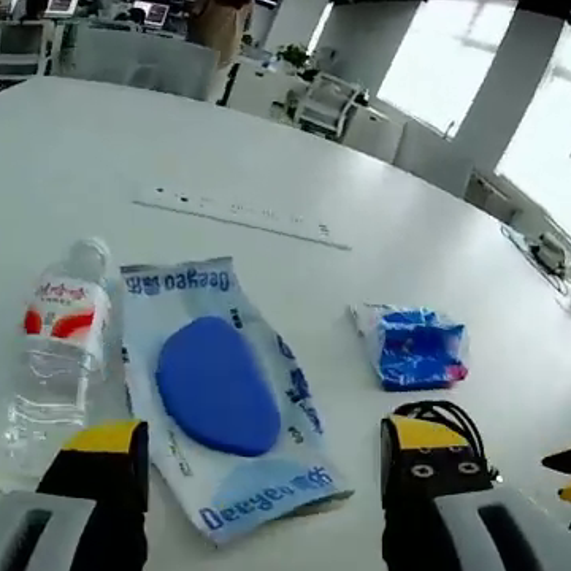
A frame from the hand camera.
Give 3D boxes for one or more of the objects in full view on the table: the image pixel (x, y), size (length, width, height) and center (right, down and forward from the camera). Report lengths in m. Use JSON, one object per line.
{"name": "white blue wipes package", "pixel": [237, 435], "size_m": [0.207, 0.124, 0.026], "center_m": [-0.043, 0.064, 0.218]}

